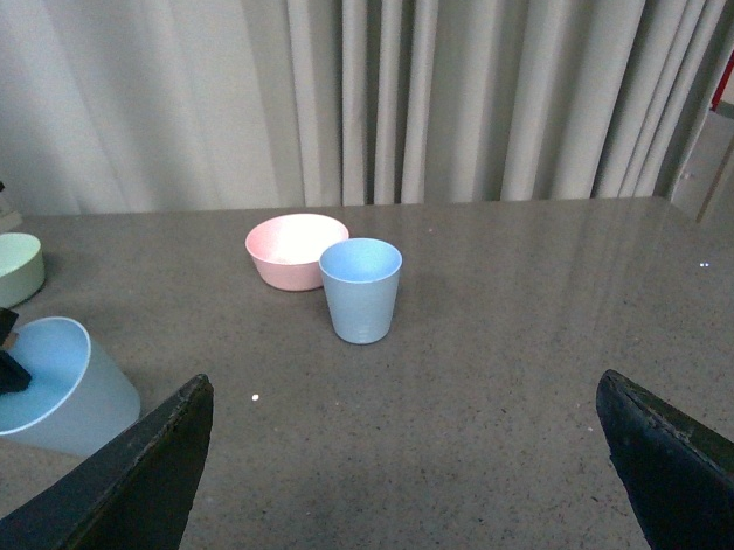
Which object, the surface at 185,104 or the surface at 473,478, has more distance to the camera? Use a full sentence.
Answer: From the camera's viewpoint, the farther of the surface at 185,104 and the surface at 473,478 is the surface at 185,104.
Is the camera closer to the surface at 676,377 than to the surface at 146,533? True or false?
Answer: False
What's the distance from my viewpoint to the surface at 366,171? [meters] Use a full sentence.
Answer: The surface at 366,171 has a depth from the camera of 0.691 m.
